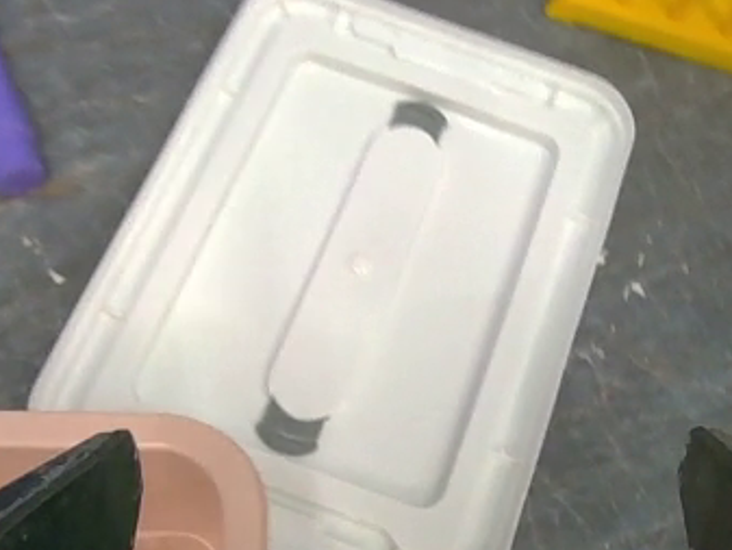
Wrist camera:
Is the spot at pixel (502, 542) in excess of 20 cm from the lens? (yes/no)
Yes
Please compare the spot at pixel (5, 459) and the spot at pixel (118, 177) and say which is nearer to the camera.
The spot at pixel (5, 459)
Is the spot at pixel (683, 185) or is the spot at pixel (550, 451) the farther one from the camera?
The spot at pixel (683, 185)
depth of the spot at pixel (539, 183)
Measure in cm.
49.2 cm
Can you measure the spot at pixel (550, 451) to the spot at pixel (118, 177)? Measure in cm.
25.2 cm
